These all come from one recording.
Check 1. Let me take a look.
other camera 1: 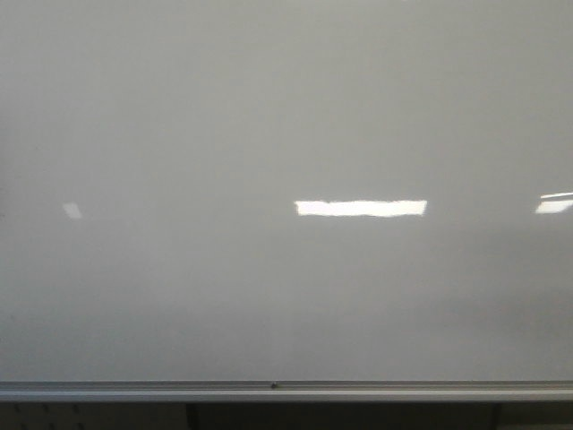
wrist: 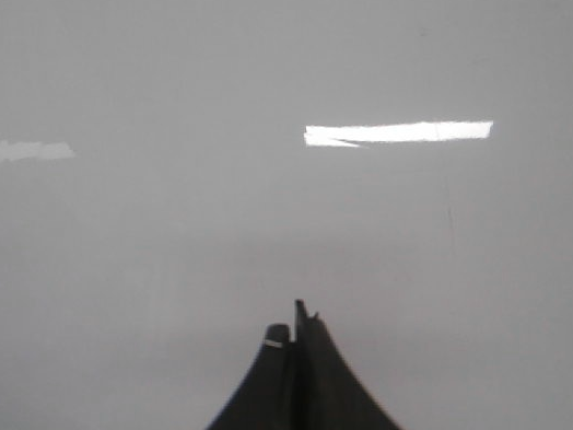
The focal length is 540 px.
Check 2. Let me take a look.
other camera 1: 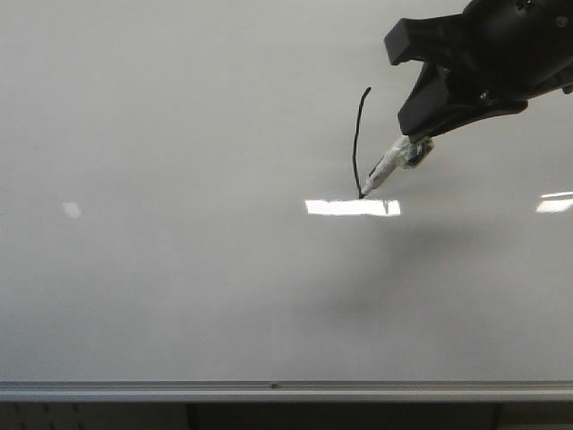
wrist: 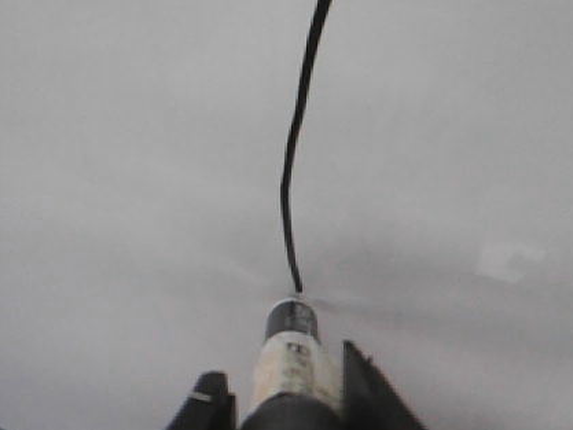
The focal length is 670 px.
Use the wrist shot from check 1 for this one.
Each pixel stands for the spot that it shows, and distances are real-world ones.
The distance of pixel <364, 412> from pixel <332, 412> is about 5 mm.
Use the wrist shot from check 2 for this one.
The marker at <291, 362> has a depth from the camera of 120 mm.
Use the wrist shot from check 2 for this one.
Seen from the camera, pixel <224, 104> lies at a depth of 195 mm.
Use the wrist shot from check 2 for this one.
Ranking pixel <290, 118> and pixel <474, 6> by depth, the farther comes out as pixel <290, 118>.
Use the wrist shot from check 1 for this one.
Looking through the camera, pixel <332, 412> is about 78 mm away.
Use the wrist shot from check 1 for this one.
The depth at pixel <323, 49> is 342 mm.
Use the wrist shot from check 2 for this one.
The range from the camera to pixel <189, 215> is 227 mm.
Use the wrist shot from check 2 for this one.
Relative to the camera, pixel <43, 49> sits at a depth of 214 mm.
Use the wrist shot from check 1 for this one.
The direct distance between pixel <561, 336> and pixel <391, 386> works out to 112 mm.
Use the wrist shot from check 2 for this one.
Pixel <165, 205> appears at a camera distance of 229 mm.
